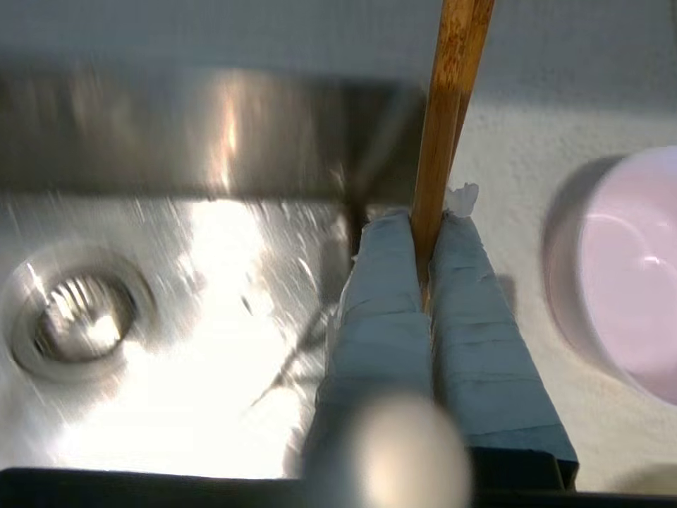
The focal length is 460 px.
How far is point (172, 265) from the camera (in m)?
0.420
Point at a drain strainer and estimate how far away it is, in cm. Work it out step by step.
Position in the image: (80, 302)
Opposite edges: (80, 246), (80, 379)
Span in the image = 379 - 246 = 133 px
Physical span ≈ 11.8 cm
Depth = focal length × physical span / span in the image = 460 × 11.8 / 133 = 40.8 cm
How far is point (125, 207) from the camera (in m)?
0.418
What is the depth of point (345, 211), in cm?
44.7
